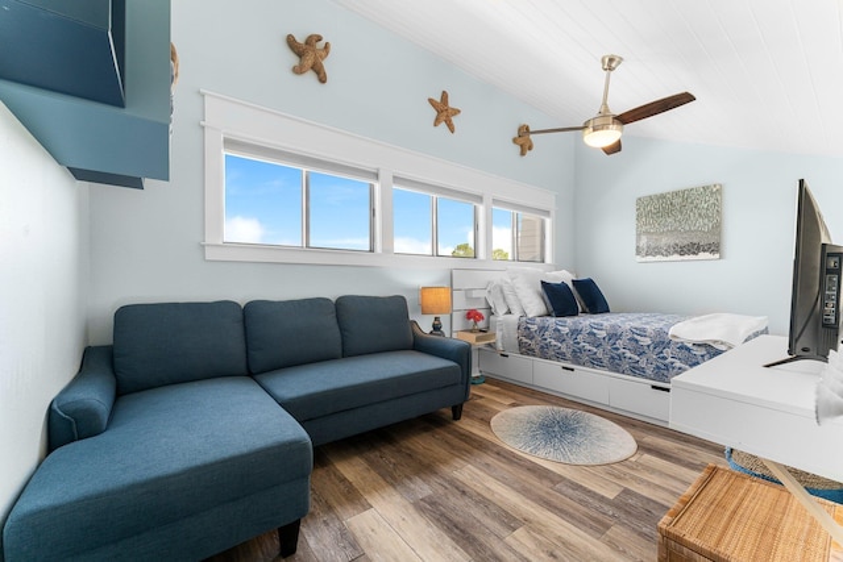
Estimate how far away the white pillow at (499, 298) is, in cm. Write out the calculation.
Opposite edges: (490, 280), (501, 315)
Real size: about 39.5 cm
Size in the image = sqrt((501 - 490)^2 + (315 - 280)^2) = 37 px
Focal length: about 340 px
Distance from the camera = focal length * real size / size in the image = 340 * 39.5 / 37 = 363.0 cm
